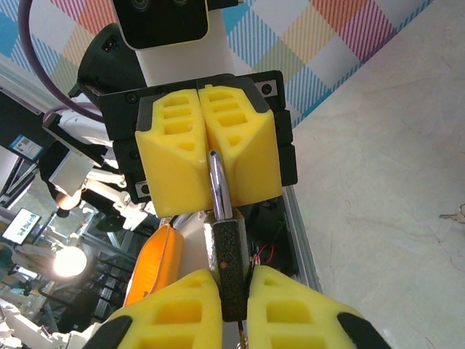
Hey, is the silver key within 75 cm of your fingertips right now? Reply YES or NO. YES.
